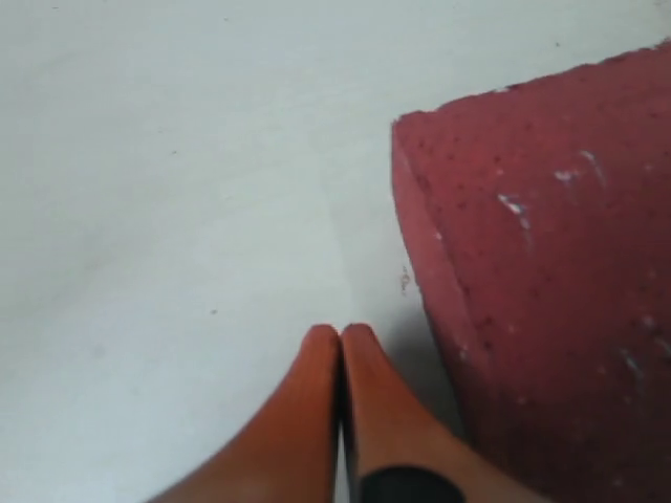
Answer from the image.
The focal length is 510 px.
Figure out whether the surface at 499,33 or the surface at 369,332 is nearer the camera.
the surface at 369,332
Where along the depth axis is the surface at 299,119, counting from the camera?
0.175m
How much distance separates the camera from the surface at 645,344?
0.096m
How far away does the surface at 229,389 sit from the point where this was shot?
0.148m
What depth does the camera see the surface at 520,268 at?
0.103m
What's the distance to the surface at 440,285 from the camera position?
0.120m
